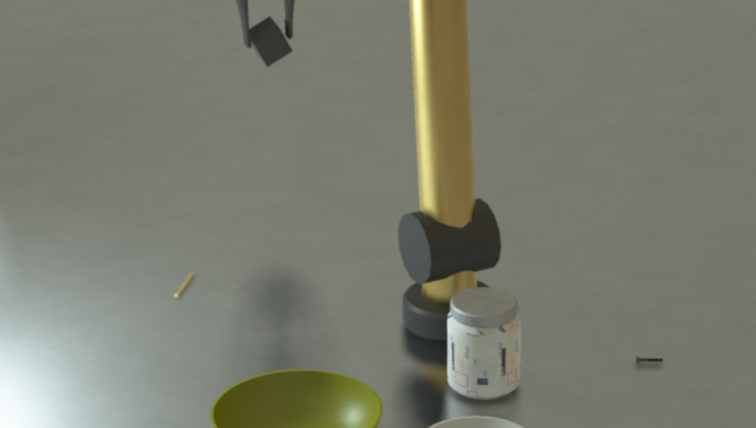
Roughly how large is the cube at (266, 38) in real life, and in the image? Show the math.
Real size ~ 5.6 cm
Opposite edges: (257, 23), (279, 59)
Size in the image = sqrt((279 - 257)**2 + (59 - 23)**2) = 42 px
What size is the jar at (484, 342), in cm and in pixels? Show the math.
Real size ~ 12.0 cm
Opposite edges: (484, 287), (484, 399)
Size in the image = 399 - 287 = 112 px
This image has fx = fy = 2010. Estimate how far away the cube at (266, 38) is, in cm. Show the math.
Depth = focal length * real size / size in the image = 2010 * 5.6 / 42 = 268.0 cm
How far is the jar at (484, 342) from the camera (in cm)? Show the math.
Depth = focal length * real size / size in the image = 2010 * 12.0 / 112 = 215.4 cm
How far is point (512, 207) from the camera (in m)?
2.614
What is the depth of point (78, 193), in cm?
268.3
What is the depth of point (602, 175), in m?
2.708
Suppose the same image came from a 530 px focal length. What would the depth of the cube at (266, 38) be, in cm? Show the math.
Depth = focal length * real size / size in the image = 530 * 5.6 / 42 = 70.7 cm
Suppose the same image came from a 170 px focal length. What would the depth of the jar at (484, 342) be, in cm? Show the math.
Depth = focal length * real size / size in the image = 170 * 12.0 / 112 = 18.2 cm
